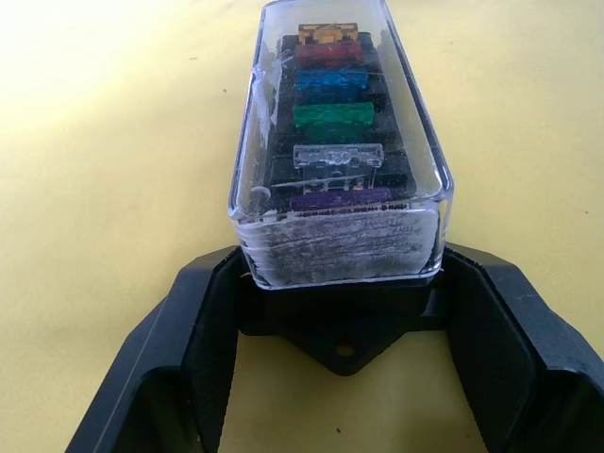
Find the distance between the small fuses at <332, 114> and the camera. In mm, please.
97 mm

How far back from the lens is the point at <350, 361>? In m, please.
0.082 m

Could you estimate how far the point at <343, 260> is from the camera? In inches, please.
2.9 in

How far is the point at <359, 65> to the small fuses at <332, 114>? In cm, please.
2.6 cm

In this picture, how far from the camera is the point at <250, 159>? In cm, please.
8.2 cm

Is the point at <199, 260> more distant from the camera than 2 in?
Yes

